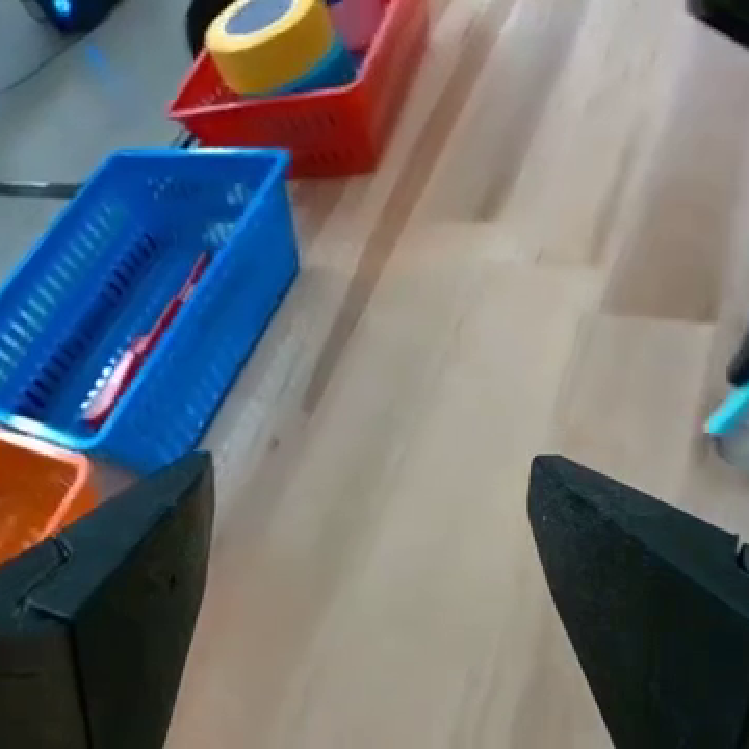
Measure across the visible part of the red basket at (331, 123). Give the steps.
Actual size: about 12.4 cm
Edge pixels: (197, 137), (413, 76)
Size in the image = sqrt((413 - 197)^2 + (137 - 76)^2) = 224 px
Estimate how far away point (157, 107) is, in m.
2.429
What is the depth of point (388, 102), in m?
0.349
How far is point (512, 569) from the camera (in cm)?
21.2
